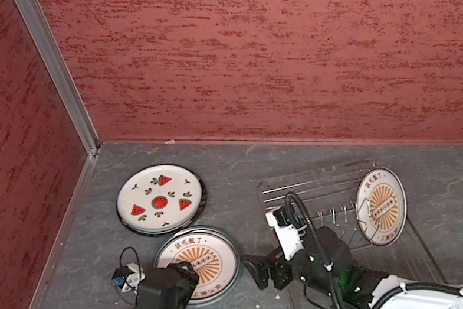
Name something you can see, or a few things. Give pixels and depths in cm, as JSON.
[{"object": "strawberry pattern white plate", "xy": [155, 198], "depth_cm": 107.9}]
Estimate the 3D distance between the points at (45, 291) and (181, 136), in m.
0.545
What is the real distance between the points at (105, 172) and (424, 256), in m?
0.861
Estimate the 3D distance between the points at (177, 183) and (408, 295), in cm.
70.6
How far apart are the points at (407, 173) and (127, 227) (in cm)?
75.0
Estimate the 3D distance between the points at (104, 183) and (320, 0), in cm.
72.8
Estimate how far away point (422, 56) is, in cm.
105.5
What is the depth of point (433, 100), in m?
1.170
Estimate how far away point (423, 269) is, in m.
0.912
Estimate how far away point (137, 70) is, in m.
1.095
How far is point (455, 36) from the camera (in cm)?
101.8
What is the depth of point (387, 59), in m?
1.063
